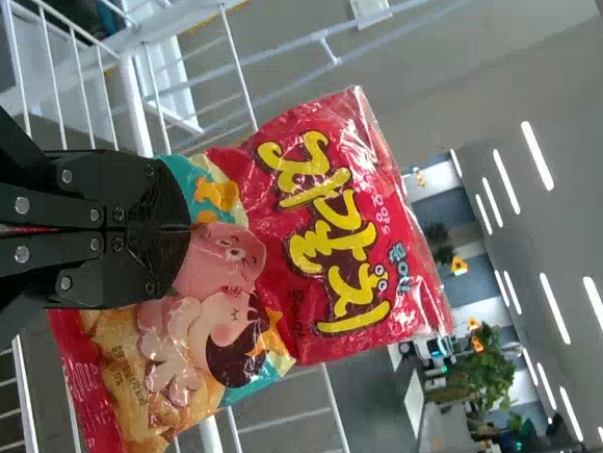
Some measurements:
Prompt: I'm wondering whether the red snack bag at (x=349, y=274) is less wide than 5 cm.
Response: no

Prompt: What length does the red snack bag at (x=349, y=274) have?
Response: roughly 14.4 cm

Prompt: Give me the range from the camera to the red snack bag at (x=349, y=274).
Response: roughly 22.2 cm

